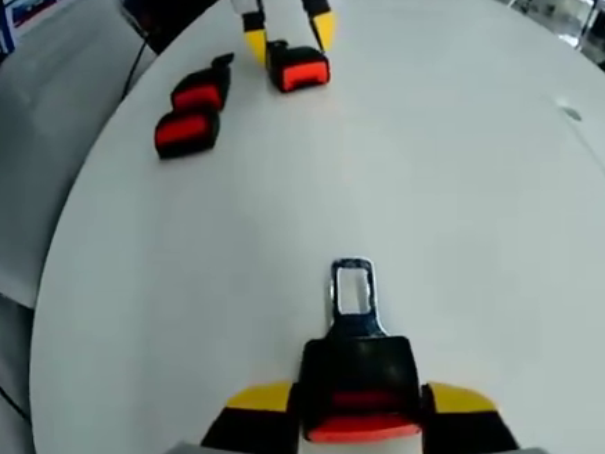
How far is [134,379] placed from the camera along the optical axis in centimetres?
12.9

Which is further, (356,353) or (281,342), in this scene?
(281,342)

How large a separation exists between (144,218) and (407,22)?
0.509 meters

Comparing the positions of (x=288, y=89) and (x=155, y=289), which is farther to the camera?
(x=288, y=89)

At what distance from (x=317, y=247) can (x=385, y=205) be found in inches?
2.00

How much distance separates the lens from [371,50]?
31.8 centimetres

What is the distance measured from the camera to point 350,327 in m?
0.129

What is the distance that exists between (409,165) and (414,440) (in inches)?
6.82

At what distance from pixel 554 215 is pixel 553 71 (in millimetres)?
439

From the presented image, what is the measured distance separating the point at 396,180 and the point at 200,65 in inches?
12.33

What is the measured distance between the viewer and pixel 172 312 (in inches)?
5.90

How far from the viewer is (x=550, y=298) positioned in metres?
0.129

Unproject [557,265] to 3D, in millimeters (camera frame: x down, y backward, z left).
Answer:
(21, -140, -169)

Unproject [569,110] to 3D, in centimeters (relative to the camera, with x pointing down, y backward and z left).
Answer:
(-18.3, -25.8, -36.0)

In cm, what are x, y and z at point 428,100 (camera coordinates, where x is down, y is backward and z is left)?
(-12.5, -24.5, -11.5)

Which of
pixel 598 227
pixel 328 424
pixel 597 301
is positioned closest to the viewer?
pixel 328 424

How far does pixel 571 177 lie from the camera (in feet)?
0.604

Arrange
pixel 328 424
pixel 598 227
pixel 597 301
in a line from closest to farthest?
pixel 328 424
pixel 597 301
pixel 598 227

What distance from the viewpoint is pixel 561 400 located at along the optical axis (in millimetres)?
93

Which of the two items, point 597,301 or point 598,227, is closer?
point 597,301

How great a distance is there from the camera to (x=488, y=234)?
0.520 feet

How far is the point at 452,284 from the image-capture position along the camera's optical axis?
143mm

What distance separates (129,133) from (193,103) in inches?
3.56
